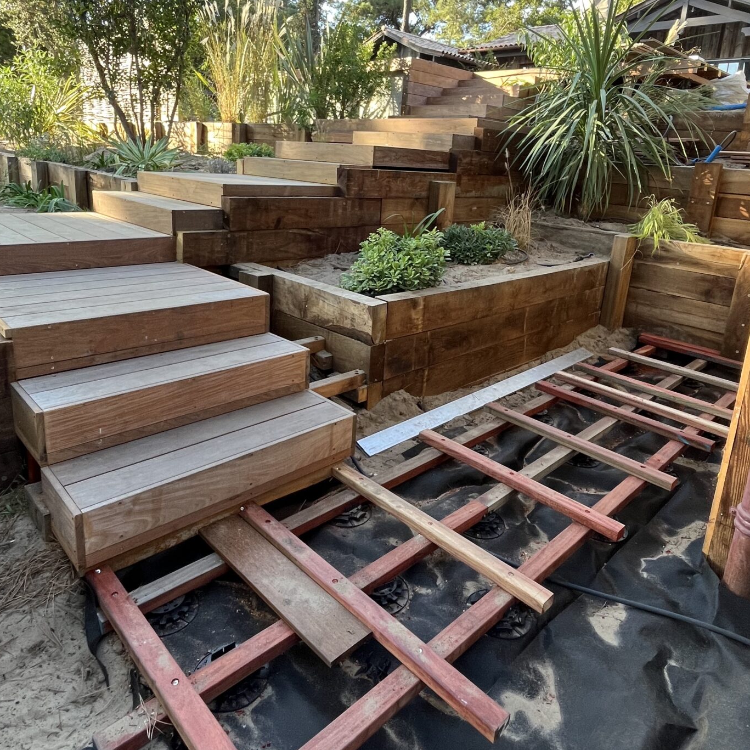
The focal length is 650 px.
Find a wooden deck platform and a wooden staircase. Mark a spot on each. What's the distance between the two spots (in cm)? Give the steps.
Wooden deck platform: pixel (190, 474), depth ~ 220.8 cm
Wooden staircase: pixel (148, 384), depth ~ 238.6 cm
Offset in the image plane ~ 35.3 cm
Depth offset = 238.6 - 220.8 = 17.8 cm
Distance = sqrt(offset in the image plane**2 + depth offset**2) = sqrt(35.3**2 + 17.8**2) = 39.5 cm
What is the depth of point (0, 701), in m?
1.76
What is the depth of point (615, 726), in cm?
175.7
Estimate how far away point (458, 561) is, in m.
2.33
